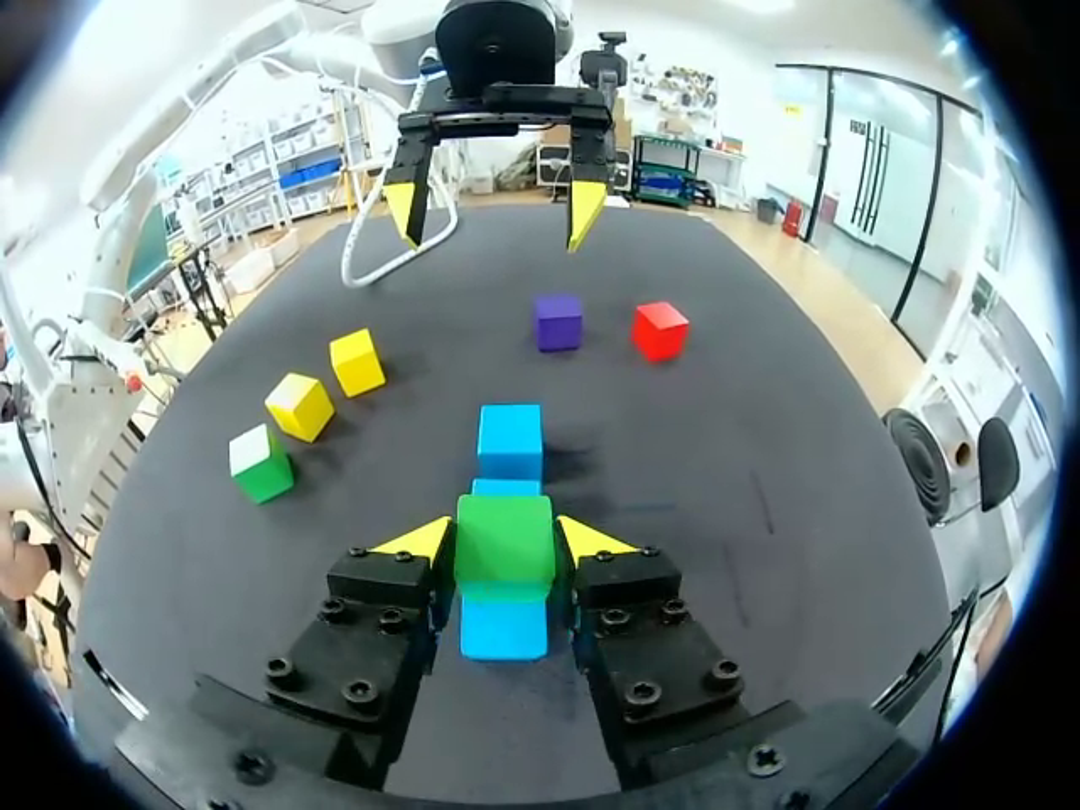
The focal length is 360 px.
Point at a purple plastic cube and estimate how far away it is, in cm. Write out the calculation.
Location: (561, 319)
Edges: (559, 296), (559, 350)
Size in the image = 350 - 296 = 54 px
Real size ≈ 3.9 cm
Distance from the camera = focal length × real size / size in the image = 360 × 3.9 / 54 = 26.0 cm
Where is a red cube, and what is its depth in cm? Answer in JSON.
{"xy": [662, 328], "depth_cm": 22.8}
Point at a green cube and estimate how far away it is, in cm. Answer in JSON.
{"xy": [260, 468], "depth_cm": 15.7}
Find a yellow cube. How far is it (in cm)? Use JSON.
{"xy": [301, 409], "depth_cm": 19.0}
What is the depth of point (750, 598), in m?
0.123
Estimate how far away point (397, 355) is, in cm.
26.2
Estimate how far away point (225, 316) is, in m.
1.066
